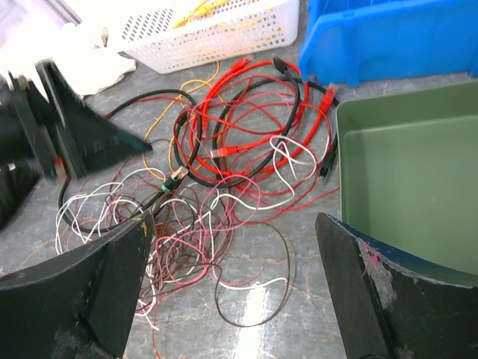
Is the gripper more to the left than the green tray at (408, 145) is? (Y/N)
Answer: Y
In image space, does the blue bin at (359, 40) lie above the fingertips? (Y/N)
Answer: Y
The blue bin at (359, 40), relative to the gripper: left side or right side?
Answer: right
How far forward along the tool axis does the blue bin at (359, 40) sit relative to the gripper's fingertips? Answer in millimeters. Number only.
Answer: 251
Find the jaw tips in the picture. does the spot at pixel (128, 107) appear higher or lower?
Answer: higher
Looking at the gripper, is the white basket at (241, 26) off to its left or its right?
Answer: right
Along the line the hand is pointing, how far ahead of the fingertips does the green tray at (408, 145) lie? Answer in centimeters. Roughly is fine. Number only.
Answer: 16
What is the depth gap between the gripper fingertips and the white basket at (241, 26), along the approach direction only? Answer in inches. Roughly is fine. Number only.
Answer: 14
